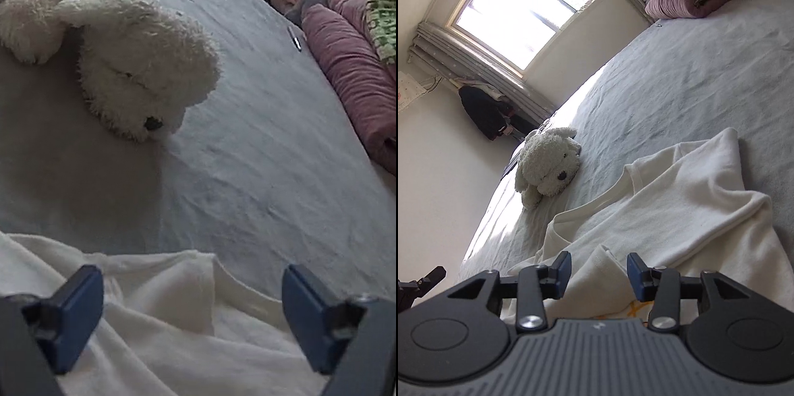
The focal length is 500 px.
[request] Estimate the camera's range to the white plush dog at 103,32.
[reply] Approximately 40.1 cm.
[request] what depth is the spot at pixel 34,225 at
[reply] Approximately 30.4 cm.
[request] Is the spot at pixel 100,148 less than 100 cm out from the lens?
[reply] Yes.
[request] Depth reading at the spot at pixel 68,35?
[reply] Approximately 45.7 cm.
[request] what is distance of the spot at pixel 189,309 to the camera
[reply] Approximately 31.8 cm.
[request] Range to the spot at pixel 22,237?
[reply] Approximately 27.2 cm.
[request] Can you tell how far the spot at pixel 125,379 is from the camera?
[reply] Approximately 25.2 cm.
[request] So how far away from us is the spot at pixel 61,249 in this picture?
[reply] Approximately 28.6 cm.
